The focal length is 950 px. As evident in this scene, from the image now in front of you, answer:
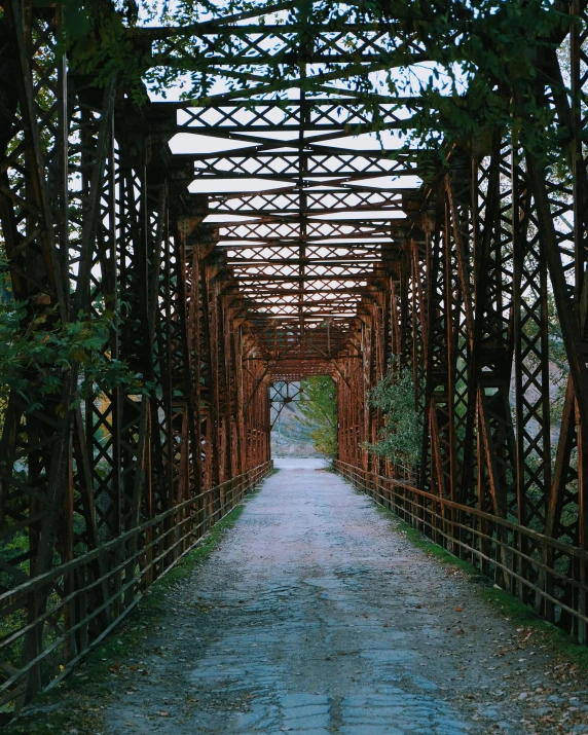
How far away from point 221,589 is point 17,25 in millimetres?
8067

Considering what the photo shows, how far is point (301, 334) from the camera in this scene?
1606 inches

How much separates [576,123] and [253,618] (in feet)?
20.8

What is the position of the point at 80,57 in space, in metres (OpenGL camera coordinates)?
(-0.93, 1.36, -4.16)

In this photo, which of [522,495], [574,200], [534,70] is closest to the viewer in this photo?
[534,70]

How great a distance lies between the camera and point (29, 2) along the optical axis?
7.34 meters

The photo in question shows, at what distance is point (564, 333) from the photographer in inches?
311

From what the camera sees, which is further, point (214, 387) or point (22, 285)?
point (214, 387)

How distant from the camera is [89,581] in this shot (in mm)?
9680

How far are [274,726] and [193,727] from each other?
1.83 feet

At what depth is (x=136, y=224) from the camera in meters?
13.2

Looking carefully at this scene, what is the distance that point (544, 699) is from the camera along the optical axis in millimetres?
6805

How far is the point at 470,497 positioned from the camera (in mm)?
16141

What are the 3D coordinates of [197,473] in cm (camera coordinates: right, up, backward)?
(-194, -214, -1927)

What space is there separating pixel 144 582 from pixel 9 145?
6936 mm

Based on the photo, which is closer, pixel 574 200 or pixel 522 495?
pixel 574 200

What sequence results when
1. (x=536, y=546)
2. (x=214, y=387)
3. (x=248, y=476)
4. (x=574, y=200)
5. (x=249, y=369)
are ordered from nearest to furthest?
(x=574, y=200) → (x=536, y=546) → (x=214, y=387) → (x=248, y=476) → (x=249, y=369)

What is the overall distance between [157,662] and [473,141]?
747cm

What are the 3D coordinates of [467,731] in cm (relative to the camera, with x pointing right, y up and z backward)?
(110, -230, -603)

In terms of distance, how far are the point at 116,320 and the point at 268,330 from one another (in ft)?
109

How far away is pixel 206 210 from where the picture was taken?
62.3 ft

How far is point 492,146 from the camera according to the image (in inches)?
419
